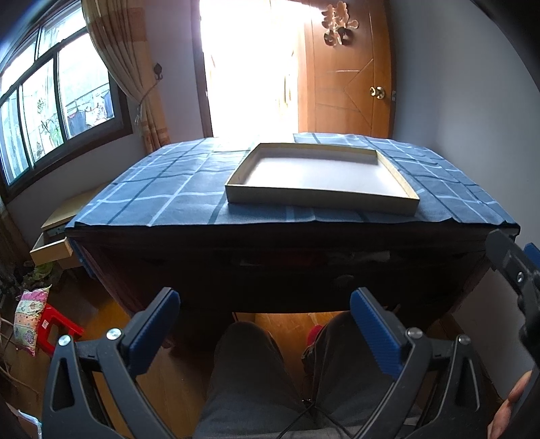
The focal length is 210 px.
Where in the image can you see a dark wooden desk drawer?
(314, 270)

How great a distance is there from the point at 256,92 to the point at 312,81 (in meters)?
0.613

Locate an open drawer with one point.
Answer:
[51,251]

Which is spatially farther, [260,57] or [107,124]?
[260,57]

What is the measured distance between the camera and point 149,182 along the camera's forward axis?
423mm

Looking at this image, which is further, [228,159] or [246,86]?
[246,86]

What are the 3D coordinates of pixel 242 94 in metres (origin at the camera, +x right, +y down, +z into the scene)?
(-0.202, -1.223, 1.554)

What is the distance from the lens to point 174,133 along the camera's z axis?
4.218ft

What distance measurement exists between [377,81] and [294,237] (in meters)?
1.039

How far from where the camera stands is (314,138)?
0.620 m

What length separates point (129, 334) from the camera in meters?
0.063

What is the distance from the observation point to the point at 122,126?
42.84 inches

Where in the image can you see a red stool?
(46, 333)

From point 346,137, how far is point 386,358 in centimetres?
74.4

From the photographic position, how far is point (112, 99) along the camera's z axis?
962 millimetres

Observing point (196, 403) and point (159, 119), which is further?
point (159, 119)

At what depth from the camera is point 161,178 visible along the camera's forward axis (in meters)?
0.430

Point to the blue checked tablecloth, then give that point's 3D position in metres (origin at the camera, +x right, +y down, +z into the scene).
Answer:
(152, 195), at (-0.223, -0.070, 0.364)

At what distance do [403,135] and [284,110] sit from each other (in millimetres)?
1268

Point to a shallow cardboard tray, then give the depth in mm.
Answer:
(321, 197), 276 mm

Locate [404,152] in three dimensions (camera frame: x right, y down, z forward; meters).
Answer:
(0.467, -0.261, 0.538)

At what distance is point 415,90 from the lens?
63.0 cm
